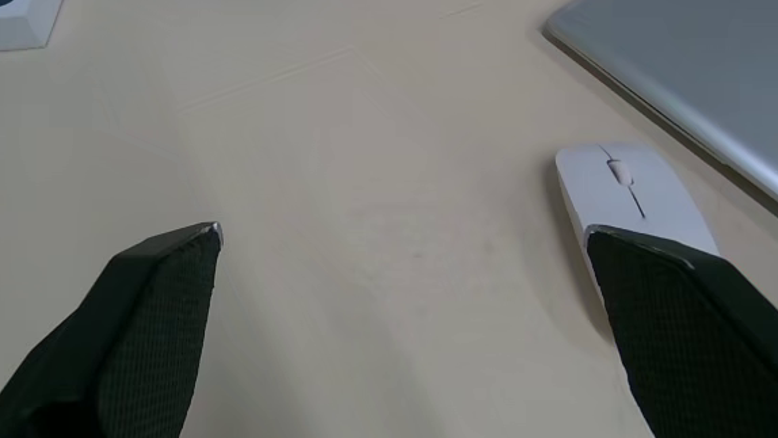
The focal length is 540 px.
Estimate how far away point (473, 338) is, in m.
0.230
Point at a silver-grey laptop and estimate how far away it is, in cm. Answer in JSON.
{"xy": [636, 33], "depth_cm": 31.1}
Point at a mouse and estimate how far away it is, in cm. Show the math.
Pixel: (617, 183)
Endpoints: (567, 206), (690, 197)
Size in pixels = √((690 - 567)² + (206 - 197)²) = 123 px
Actual size ≈ 5.8 cm
Depth = focal length × actual size / size in pixels = 540 × 5.8 / 123 = 25.5 cm
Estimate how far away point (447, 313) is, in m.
0.237
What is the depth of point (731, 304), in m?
0.066
